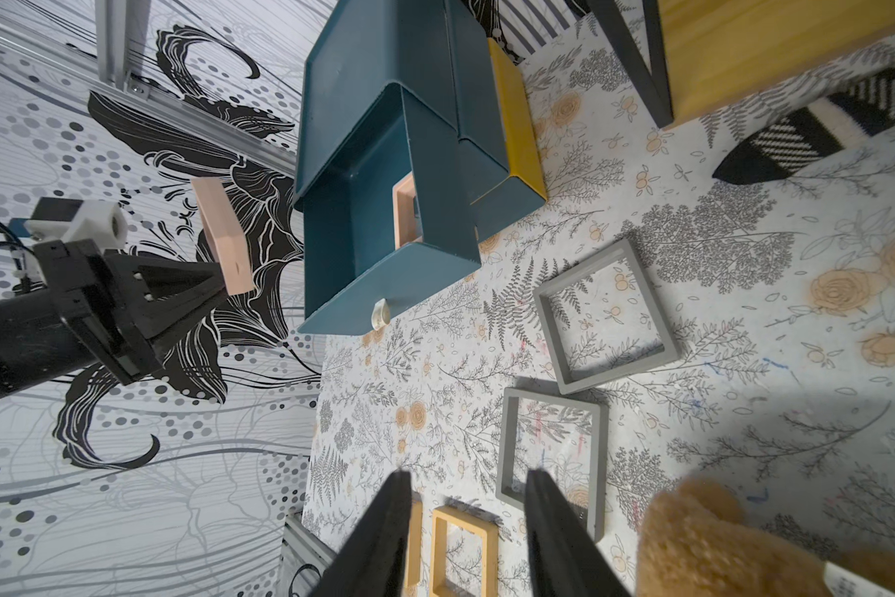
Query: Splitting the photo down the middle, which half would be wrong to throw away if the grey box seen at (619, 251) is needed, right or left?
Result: right
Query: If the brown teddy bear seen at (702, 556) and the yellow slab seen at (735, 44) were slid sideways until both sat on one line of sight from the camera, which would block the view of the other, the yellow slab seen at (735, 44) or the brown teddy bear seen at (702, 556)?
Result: the brown teddy bear
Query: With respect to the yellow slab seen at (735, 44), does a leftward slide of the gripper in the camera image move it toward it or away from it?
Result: away from it
